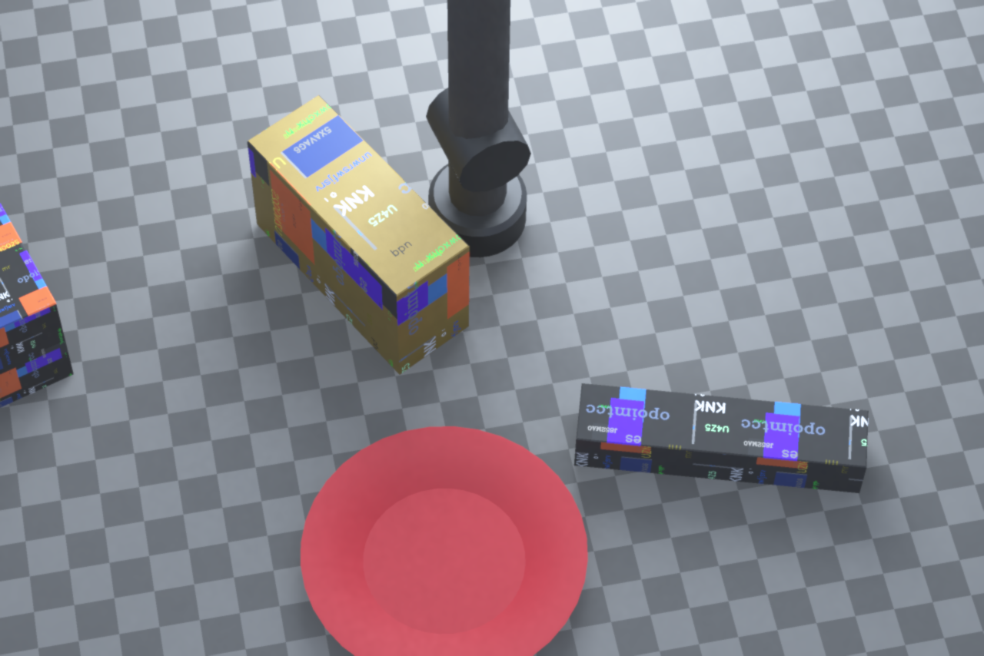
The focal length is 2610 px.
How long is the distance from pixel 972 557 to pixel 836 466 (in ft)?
0.363

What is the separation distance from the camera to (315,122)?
182.1 centimetres

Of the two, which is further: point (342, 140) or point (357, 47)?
point (357, 47)

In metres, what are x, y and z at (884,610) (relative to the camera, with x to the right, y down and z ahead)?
(0.262, 0.188, 1.743)

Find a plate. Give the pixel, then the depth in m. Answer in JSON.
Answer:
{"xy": [443, 548], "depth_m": 1.759}

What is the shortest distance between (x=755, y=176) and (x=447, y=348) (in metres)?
0.271

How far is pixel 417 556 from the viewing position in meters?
1.756

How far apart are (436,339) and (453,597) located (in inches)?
7.72

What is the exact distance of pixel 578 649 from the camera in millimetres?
1726

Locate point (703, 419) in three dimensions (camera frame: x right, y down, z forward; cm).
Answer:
(14.3, 6.2, 177.5)

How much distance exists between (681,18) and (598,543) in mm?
457

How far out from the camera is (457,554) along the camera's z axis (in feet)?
5.765

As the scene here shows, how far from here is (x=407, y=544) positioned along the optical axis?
176.1 cm

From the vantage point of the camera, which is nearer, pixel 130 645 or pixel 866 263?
pixel 130 645

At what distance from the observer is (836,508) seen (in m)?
1.783

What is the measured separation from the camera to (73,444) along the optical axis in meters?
1.803

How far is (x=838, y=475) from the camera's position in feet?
5.809
